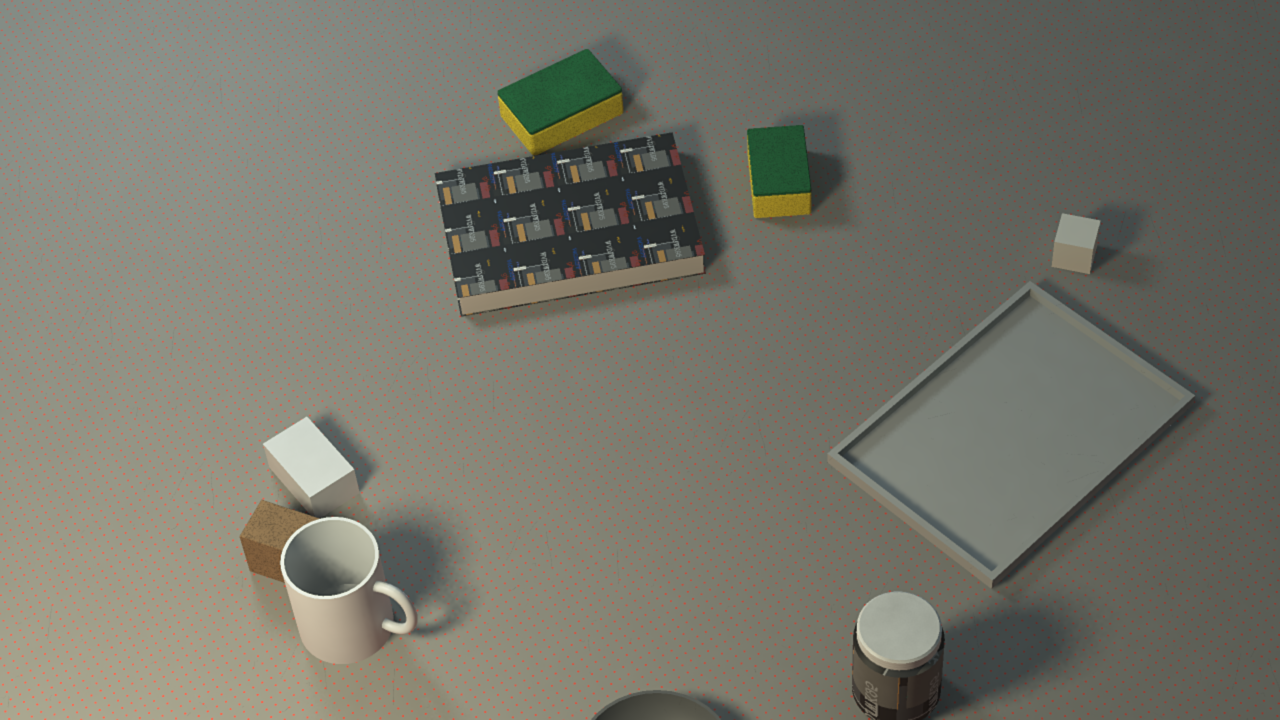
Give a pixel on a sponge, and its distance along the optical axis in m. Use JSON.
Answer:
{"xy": [779, 171], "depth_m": 2.695}

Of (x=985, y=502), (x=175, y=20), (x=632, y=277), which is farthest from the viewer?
(x=175, y=20)

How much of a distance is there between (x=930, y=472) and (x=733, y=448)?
18.8 cm

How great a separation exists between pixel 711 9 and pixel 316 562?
32.75 inches

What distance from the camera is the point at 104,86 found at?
9.425ft

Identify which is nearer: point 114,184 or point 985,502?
point 985,502

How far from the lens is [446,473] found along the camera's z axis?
99.72 inches

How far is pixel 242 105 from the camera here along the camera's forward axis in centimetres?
284.5

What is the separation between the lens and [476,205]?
2.70m

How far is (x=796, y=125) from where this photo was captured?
2732 millimetres

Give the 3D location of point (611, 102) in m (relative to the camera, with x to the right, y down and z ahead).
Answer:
(-0.030, -0.270, 2.784)

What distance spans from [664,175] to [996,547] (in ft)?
1.78

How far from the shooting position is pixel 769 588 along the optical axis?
243.5cm

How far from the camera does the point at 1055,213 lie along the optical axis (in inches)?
106.06

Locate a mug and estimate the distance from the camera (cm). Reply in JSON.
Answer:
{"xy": [337, 570], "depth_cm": 243.7}

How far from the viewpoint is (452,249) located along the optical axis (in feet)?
8.75

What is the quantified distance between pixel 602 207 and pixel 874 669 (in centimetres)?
63.7

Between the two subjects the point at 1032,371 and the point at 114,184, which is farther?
the point at 114,184

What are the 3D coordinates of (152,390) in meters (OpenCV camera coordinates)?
(-0.479, 0.030, 2.613)
